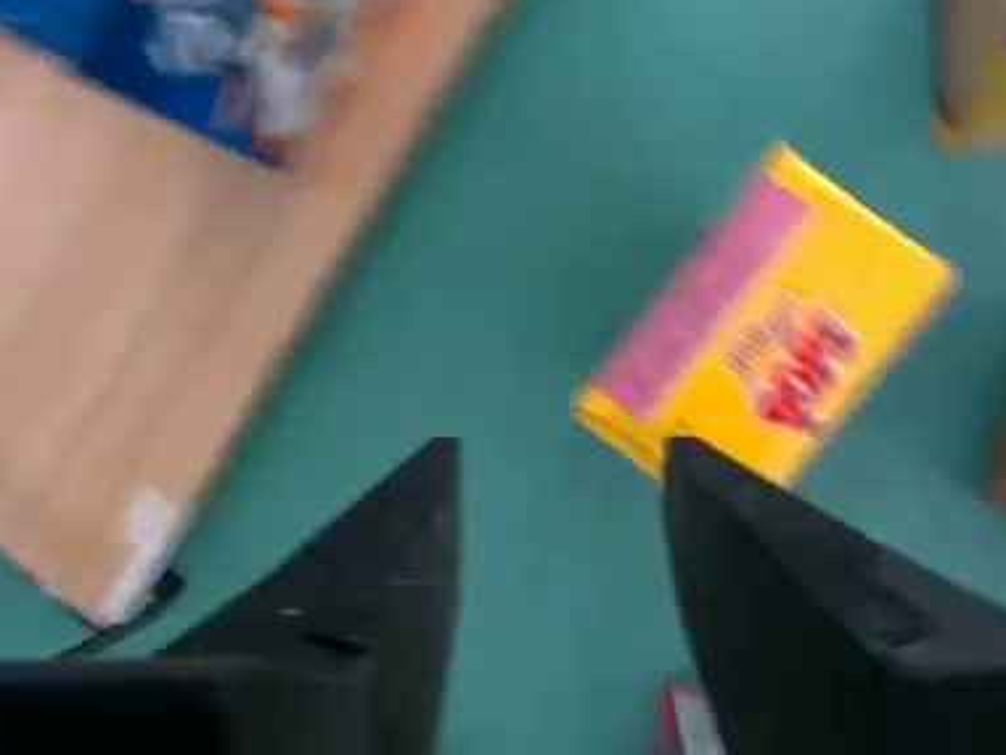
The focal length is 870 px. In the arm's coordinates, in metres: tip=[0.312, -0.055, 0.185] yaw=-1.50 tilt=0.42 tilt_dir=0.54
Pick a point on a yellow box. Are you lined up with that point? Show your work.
Yellow box: pixel (771, 356)
Going straight down, the gripper lands at: (623, 432)
Offset right in the picture ≈ 0.030 m
Offset up in the picture ≈ 0.017 m
Picture right, in the arm's axes = (cos(yaw), sin(yaw)) = (cos(-1.50), sin(-1.50)) = (0.071, -0.997)
Picture up, in the arm's axes = (-sin(yaw), cos(yaw)) = (0.997, 0.071)
Move = offset right · picture right + offset up · picture up = 0.030 · (0.071, -0.997) + 0.017 · (0.997, 0.071) = (0.019, -0.029) m
Target = tip + move = (0.312, -0.055) + (0.019, -0.029) = (0.331, -0.084) m
Length of the move = √(0.019² + (-0.029)²) = 0.035 m
Lined up (within 0.02 m)? 0.035 ≥ 0.02, so no
